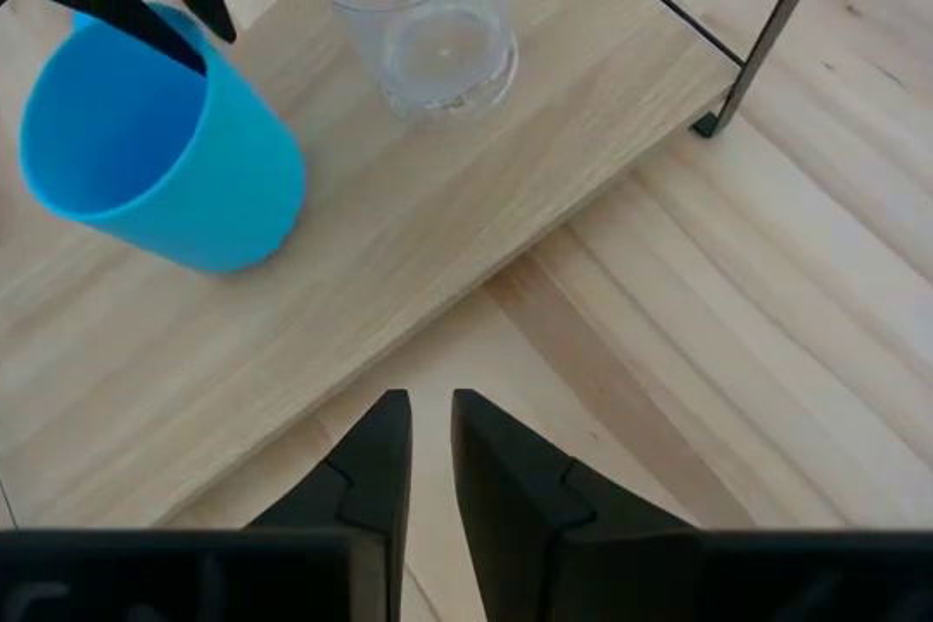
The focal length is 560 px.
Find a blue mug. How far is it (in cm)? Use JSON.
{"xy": [149, 114], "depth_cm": 23.9}
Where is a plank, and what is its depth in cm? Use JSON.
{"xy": [144, 365], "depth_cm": 28.9}
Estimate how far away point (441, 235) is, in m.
0.256
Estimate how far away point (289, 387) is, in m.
0.263
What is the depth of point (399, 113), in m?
0.274
